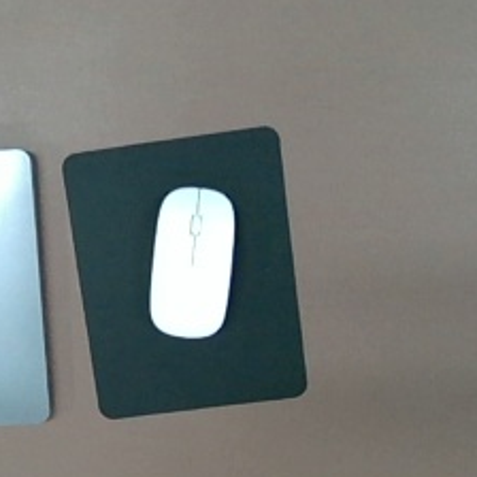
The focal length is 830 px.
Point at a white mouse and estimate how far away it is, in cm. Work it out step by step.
Pixel: (192, 239)
Opposite edges: (186, 338), (199, 187)
Size in pixels = √((199 − 186)² + (338 − 187)²) = 152 px
True size ≈ 11.3 cm
Distance from the camera = focal length × true size ÷ size in pixels = 830 × 11.3 ÷ 152 = 61.7 cm
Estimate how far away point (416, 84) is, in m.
0.604
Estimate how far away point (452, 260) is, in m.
0.624
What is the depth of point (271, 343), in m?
0.640
